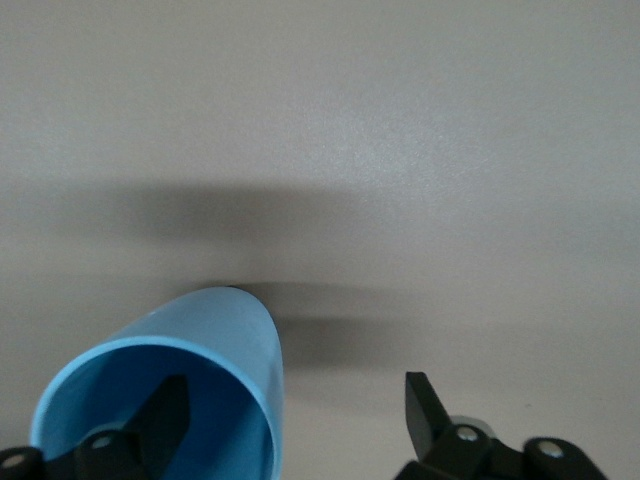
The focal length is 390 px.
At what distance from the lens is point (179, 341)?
124 millimetres

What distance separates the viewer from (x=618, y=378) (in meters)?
0.236

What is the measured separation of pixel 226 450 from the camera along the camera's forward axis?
0.559ft

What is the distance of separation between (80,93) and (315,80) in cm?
12.4

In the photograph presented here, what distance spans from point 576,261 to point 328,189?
0.150m

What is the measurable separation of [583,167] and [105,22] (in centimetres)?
26.8

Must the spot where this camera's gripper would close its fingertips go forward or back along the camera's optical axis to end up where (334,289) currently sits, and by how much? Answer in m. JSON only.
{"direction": "forward", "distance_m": 0.059}

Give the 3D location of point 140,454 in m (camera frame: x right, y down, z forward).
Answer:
(-0.053, 0.062, 0.111)

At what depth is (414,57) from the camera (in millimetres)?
204

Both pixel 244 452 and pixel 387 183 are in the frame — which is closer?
pixel 244 452

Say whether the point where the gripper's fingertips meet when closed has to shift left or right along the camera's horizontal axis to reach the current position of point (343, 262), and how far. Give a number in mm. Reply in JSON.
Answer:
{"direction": "right", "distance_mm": 23}

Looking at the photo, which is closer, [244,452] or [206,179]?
[244,452]

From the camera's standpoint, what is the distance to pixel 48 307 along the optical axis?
0.723ft

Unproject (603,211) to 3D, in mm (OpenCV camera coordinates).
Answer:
(160, -17, 219)

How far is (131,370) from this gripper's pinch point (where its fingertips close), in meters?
0.077

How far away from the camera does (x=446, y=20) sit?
0.201 m

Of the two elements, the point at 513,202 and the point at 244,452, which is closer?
the point at 244,452

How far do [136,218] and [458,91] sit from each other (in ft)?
0.620

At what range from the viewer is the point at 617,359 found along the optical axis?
234 millimetres

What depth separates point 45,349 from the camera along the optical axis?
0.735ft

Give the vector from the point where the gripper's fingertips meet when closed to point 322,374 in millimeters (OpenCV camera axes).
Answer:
(11, 20, 67)

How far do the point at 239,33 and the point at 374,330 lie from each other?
17.9cm

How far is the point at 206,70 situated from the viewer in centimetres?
20.2

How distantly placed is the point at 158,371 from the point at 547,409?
0.230 meters

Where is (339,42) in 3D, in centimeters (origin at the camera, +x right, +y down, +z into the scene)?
(0.9, -10.4, 20.1)
